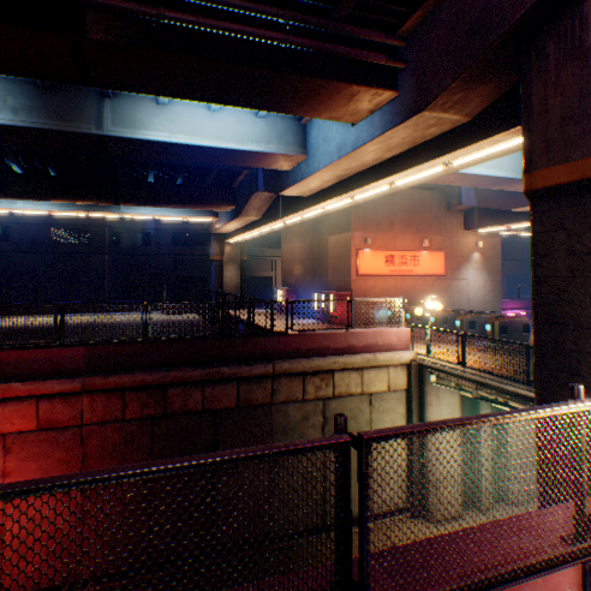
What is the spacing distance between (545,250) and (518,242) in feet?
217

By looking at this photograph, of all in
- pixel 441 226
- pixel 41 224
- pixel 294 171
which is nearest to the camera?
pixel 294 171

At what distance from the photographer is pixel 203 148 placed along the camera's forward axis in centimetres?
1315

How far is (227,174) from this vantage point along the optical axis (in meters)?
22.9

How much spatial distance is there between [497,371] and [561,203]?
23.4 ft

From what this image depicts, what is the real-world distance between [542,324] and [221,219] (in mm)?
24285

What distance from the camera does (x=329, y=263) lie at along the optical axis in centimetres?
2680

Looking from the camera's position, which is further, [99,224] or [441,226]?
[99,224]

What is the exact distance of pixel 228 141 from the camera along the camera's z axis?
43.4ft

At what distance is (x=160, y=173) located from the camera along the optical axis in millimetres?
22009

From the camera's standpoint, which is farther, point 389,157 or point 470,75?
point 389,157

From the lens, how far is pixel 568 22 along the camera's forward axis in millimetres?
6360

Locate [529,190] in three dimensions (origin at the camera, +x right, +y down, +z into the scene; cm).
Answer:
(418, -193, 719)

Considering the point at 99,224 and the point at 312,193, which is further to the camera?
the point at 99,224

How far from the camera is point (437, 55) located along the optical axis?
8.20 meters

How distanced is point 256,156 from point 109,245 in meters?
32.7

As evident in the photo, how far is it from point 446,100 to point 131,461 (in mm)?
13232

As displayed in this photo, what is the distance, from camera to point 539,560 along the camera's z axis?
3.17 m

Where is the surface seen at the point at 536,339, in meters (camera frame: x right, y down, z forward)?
(4.28, 0.74, 7.42)

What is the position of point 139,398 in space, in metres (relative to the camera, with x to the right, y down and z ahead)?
(-4.93, 3.20, 12.04)

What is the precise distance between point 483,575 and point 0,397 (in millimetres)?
12172

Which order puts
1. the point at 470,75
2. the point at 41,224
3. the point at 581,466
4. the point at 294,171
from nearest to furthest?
the point at 581,466
the point at 470,75
the point at 294,171
the point at 41,224

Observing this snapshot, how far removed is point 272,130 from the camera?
13849mm
